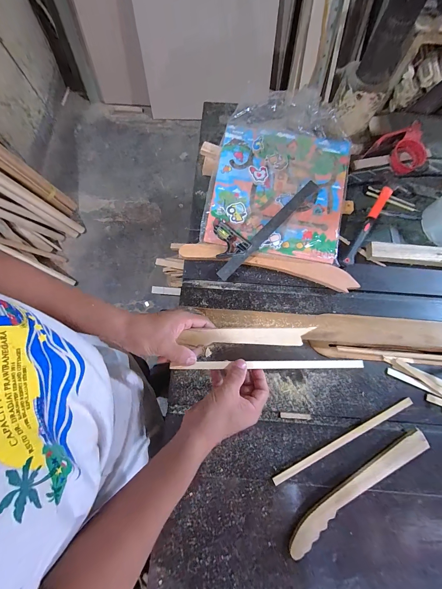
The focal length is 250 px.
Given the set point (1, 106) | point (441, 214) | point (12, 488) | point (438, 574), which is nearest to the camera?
point (12, 488)

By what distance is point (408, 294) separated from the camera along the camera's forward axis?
564 mm

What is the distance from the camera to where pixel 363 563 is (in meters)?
0.44

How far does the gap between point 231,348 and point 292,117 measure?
0.56m

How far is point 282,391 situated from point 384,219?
0.47m

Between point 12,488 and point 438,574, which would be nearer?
point 12,488

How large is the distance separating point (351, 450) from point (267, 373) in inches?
8.11

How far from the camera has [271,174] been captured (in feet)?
1.91

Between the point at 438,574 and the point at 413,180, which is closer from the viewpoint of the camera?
the point at 438,574

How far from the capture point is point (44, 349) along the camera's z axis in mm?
275

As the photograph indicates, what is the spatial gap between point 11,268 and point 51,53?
8.087ft

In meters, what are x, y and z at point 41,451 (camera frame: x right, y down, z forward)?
(-0.164, 0.144, 0.229)

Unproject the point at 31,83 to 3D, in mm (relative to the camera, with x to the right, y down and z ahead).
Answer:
(-1240, -1380, 1645)

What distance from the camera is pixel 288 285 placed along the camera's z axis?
1.871ft

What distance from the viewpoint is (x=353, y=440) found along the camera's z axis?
1.580ft

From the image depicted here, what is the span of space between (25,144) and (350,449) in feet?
6.88

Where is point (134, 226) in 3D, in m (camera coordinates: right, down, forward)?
(-0.542, -0.424, 1.574)

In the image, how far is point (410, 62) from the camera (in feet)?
4.24

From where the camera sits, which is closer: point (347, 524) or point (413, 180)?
point (347, 524)

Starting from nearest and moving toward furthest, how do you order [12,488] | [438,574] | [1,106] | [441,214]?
[12,488]
[438,574]
[441,214]
[1,106]

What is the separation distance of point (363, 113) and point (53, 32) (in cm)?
238.7

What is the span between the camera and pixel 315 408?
50.2cm

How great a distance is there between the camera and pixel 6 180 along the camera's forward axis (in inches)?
52.38
